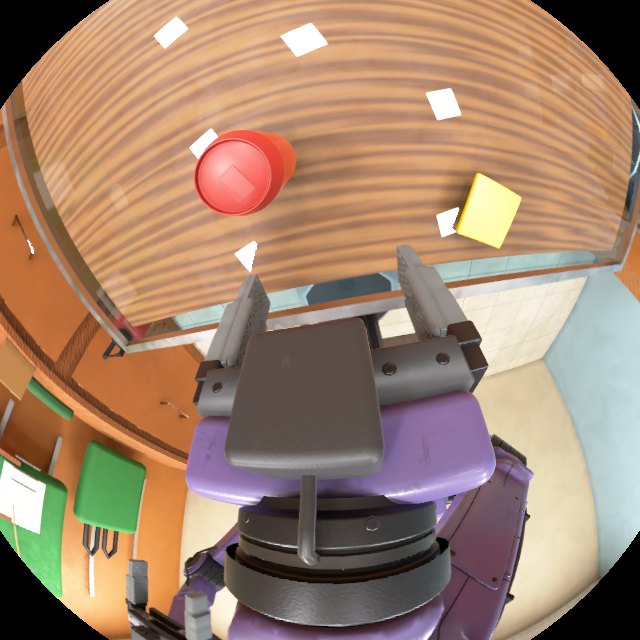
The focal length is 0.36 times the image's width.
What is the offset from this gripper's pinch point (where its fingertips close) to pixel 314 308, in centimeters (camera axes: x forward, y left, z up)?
(19.1, 1.4, -1.3)

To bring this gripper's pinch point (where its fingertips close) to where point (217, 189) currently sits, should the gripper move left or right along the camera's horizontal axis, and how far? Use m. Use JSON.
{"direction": "left", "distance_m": 0.075}

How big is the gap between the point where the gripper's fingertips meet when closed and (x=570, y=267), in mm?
533

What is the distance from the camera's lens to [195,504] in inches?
69.54

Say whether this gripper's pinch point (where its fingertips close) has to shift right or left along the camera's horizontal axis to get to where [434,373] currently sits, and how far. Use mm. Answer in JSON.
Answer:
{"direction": "right", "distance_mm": 28}

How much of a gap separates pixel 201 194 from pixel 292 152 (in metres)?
0.10

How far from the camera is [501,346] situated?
5.790 feet

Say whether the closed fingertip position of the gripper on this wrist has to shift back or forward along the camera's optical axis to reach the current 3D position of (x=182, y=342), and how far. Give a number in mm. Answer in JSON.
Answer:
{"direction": "forward", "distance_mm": 241}

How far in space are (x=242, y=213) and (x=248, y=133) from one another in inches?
2.23

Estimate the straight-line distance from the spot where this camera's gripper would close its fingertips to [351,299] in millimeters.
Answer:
191

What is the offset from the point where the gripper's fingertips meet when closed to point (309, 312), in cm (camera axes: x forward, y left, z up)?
(18.8, 2.2, -1.9)

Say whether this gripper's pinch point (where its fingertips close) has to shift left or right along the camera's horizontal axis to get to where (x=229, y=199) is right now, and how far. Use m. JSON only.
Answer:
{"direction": "left", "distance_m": 0.067}

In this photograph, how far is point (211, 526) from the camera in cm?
157.1

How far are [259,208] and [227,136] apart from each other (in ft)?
0.19

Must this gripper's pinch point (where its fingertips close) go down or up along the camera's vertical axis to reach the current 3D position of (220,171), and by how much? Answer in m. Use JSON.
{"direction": "up", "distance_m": 0.067}

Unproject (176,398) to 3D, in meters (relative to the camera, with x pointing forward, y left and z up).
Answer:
(1.344, 1.010, -0.553)

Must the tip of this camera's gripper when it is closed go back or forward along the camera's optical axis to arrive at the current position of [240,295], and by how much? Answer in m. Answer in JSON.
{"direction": "back", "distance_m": 0.018}

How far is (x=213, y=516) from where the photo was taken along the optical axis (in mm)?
1662

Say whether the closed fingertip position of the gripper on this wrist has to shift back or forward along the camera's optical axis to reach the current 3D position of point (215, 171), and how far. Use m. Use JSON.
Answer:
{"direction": "back", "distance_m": 0.036}

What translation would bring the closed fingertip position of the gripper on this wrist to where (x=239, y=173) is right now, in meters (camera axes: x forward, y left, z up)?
(-0.034, 0.057, 0.063)
